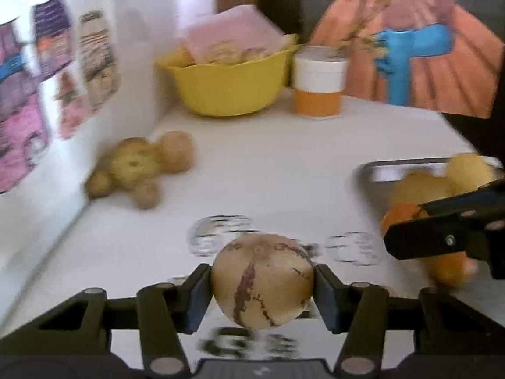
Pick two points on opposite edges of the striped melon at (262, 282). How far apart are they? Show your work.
True span ≈ 4.4 cm
Edge pixels: (262, 233), (262, 330)
Apparent span = 330 − 233 = 97 px
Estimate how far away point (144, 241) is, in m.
0.257
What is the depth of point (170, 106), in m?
0.526
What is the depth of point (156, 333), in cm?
7.1
